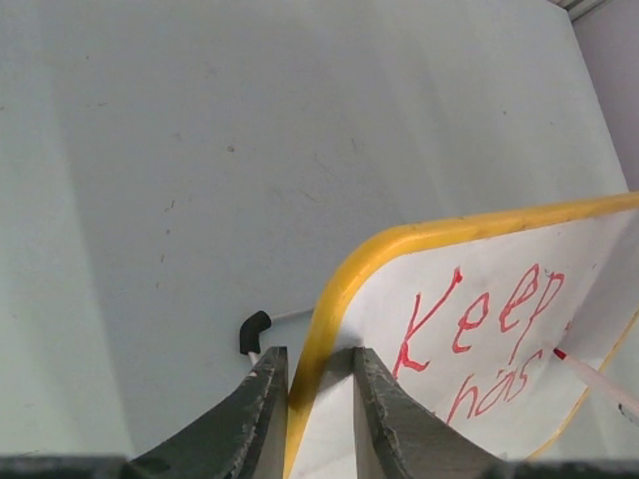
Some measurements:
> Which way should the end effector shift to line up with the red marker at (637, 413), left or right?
right
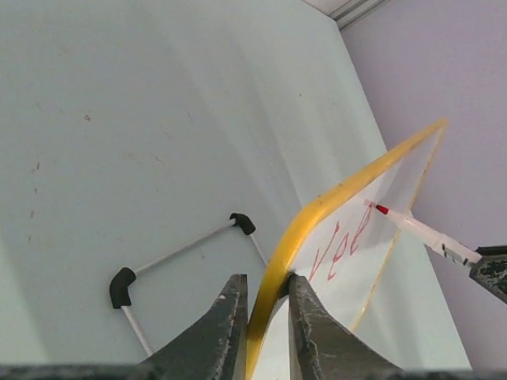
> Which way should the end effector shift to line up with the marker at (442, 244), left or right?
right
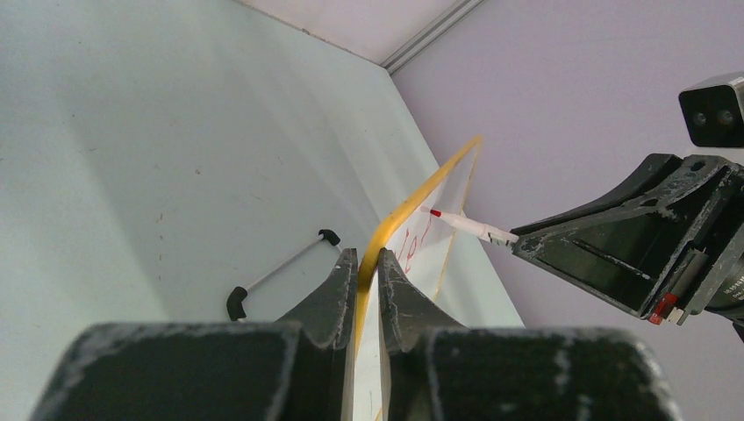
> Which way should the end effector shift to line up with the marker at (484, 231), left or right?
right
